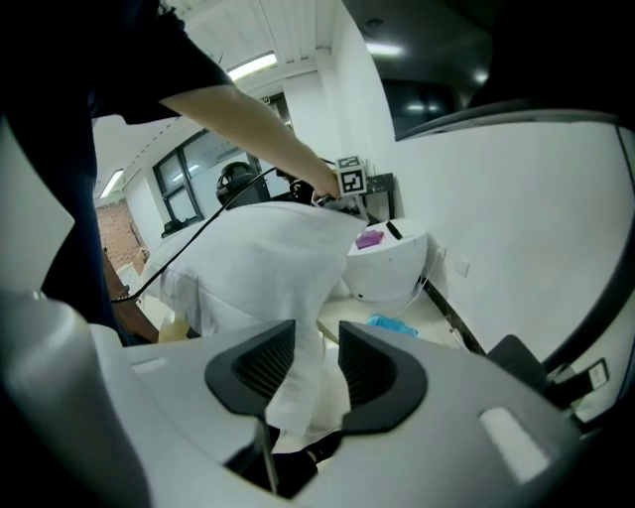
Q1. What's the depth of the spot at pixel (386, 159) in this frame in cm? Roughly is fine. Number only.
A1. 116

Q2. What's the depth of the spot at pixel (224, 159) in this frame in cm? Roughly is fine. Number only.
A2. 241

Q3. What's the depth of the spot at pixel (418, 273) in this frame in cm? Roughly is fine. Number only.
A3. 89

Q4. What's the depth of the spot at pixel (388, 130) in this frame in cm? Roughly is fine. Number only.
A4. 95

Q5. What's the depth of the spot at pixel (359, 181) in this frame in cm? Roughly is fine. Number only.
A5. 33

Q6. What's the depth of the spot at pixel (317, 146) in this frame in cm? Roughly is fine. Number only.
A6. 210

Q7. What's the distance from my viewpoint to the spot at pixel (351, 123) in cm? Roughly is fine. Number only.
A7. 164

